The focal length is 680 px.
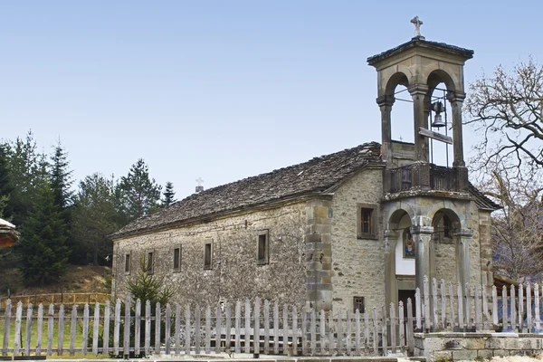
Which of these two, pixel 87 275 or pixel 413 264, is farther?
pixel 87 275

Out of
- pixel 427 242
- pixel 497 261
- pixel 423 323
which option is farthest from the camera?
pixel 497 261

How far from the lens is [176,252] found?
29.9 m

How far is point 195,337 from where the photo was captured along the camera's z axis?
14078 mm

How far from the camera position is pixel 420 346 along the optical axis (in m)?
14.1

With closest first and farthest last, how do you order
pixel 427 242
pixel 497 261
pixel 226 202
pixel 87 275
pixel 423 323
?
1. pixel 423 323
2. pixel 427 242
3. pixel 226 202
4. pixel 497 261
5. pixel 87 275

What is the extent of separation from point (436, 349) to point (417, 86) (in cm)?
945

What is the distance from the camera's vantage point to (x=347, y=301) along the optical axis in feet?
69.1

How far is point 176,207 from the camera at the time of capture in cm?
3422

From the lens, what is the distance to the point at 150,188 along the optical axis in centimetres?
6306

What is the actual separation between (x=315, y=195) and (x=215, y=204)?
813 centimetres

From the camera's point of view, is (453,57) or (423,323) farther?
(453,57)

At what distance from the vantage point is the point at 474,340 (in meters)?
13.9

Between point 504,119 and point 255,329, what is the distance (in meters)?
22.4

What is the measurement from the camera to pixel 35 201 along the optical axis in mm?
54188

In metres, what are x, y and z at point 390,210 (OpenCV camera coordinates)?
(3.82, 0.94, 21.83)

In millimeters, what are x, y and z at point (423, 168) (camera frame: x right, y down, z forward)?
(4613, -370, 20578)

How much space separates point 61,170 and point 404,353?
157 feet

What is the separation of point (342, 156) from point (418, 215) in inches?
200

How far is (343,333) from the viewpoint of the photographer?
2041 cm

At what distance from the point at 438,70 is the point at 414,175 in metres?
3.43

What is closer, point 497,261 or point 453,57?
point 453,57

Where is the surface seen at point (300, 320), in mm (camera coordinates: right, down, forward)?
(835, 4098, 19938)
